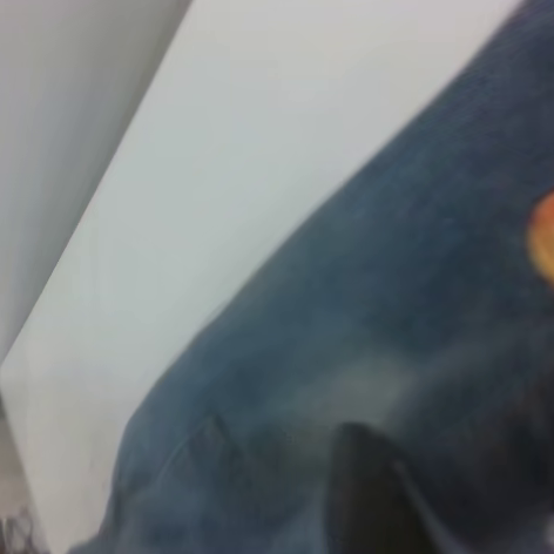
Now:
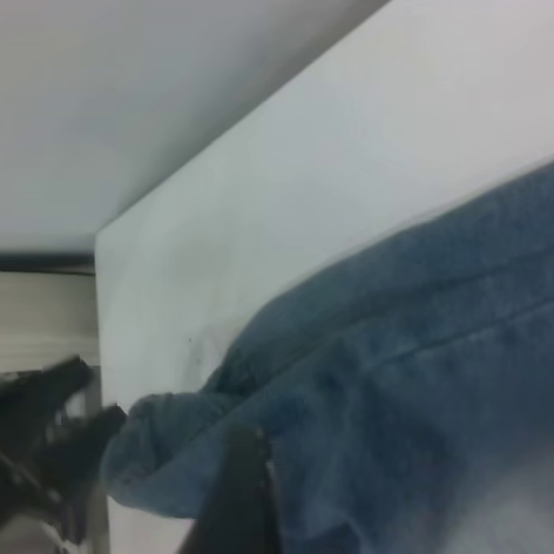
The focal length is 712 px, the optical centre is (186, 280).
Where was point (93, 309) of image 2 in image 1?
[15, 449]
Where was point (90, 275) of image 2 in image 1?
[5, 415]
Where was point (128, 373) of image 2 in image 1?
[58, 509]
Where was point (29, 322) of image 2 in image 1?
out of view
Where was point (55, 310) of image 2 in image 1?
out of view
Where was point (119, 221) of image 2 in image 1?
[11, 358]
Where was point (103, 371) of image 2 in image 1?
[39, 511]
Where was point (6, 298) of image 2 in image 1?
out of view
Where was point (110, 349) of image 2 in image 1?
[38, 487]
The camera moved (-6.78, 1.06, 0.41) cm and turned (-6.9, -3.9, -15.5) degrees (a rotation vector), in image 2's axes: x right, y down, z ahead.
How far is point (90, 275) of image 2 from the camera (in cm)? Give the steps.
Match in image 1: (5, 415)
Lens distortion: small
With the camera's turn undone = (5, 415) rotated by (6.9, 3.9, 15.5) degrees = (40, 282)
Parallax in x = 40 - 90 = -50 px
Pixels from centre = 40 - 186 = -146 px
Depth = (focal length · move right - pixels from centre · move ahead) / parallax = (712 · (-6.78) - (-146) · 0.41) / (-50) = (-4827.36 - (-59.86)) / (-50) = -4767.5 / (-50) = 95.3 cm
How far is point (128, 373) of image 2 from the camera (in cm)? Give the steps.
Match in image 1: (58, 509)
Lens distortion: small
With the camera's turn undone = (58, 509) rotated by (6.9, 3.9, 15.5) degrees = (67, 382)
Parallax in x = 67 - 128 = -61 px
Pixels from centre = 67 - 186 = -119 px
Depth = (focal length · move right - pixels from centre · move ahead) / parallax = (712 · (-6.78) - (-119) · 0.41) / (-61) = (-4827.36 - (-48.79)) / (-61) = -4778.57 / (-61) = 78.3 cm
